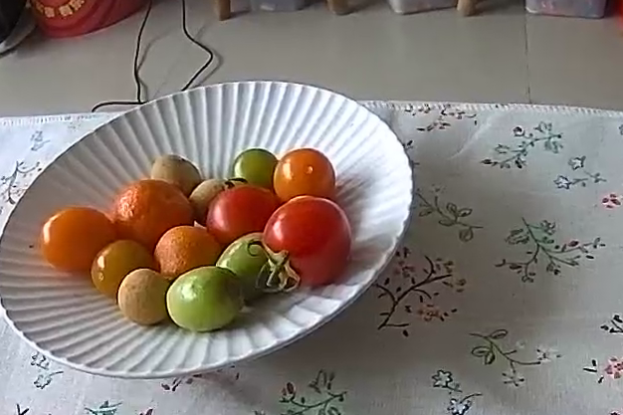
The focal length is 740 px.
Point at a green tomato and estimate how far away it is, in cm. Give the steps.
Pixel: (204, 298)
Edges: (167, 305), (243, 292)
Size in the image = sqrt((243 - 167)**2 + (305 - 292)**2) = 77 px
Physical size ~ 3.2 cm
Depth = focal length * physical size / size in the image = 740 * 3.2 / 77 = 30.8 cm
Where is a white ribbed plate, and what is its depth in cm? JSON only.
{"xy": [209, 122], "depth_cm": 40.7}
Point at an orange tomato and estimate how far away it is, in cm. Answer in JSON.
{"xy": [77, 230], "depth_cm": 33.0}
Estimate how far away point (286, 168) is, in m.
0.345
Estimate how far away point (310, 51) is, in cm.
117.4
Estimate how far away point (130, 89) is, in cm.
115.0
